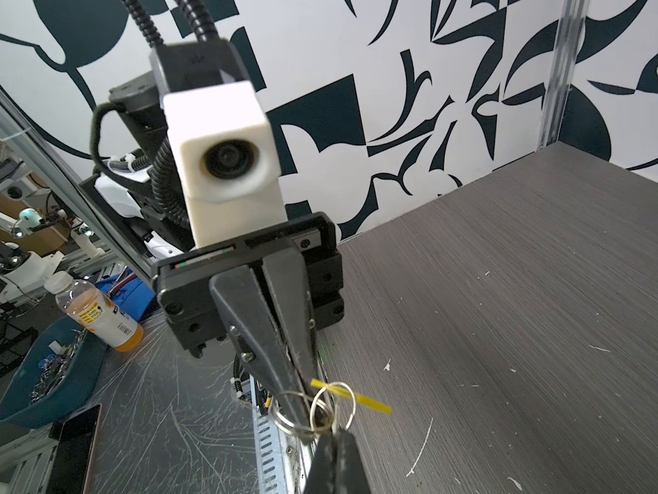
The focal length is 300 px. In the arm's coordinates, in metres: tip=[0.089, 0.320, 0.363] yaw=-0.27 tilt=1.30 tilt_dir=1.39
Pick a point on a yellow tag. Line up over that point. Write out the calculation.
Yellow tag: pixel (317, 385)
Spot straight below the gripper: below the image
Error right in the image: about -0.011 m
Error up in the image: about 0.029 m
Image right, in the arm's axes = (cos(yaw), sin(yaw)) = (cos(-0.27), sin(-0.27)) = (0.964, -0.267)
Image up, in the arm's axes = (-sin(yaw), cos(yaw)) = (0.267, 0.964)
Move = error right * image right + error up * image up = -0.011 * (0.964, -0.267) + 0.029 * (0.267, 0.964) = (-0.003, 0.031) m
Goal = tip + move = (0.089, 0.320) + (-0.003, 0.031) = (0.086, 0.351) m
Distance to move = sqrt((-0.003)^2 + 0.031^2) = 0.031 m
Lined up before the move (within 0.02 m)? 0.031 >= 0.02, so no
